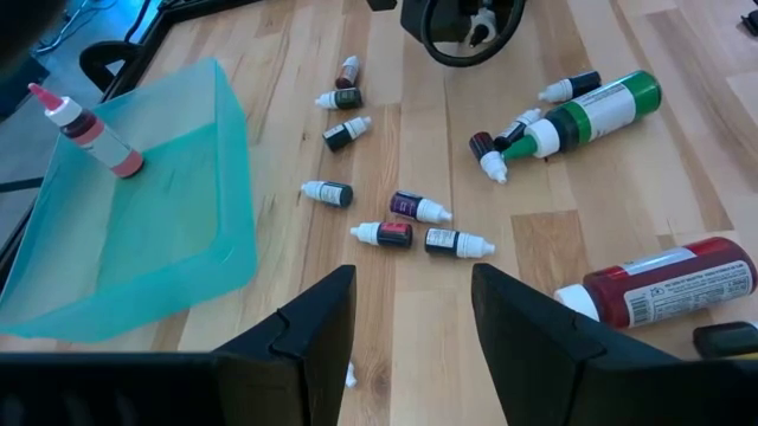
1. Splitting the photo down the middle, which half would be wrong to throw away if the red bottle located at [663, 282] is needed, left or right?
Right
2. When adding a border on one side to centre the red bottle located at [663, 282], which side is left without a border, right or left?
Left
